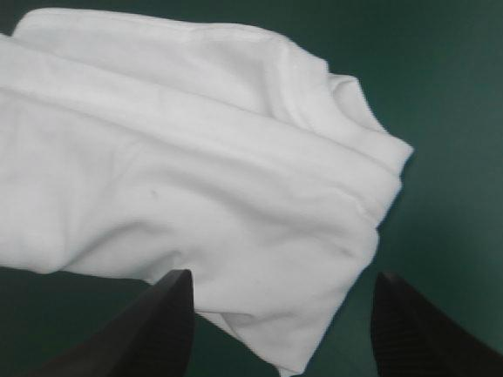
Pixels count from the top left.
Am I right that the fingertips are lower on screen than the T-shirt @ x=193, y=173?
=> yes
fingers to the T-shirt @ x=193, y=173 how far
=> 14.0 centimeters
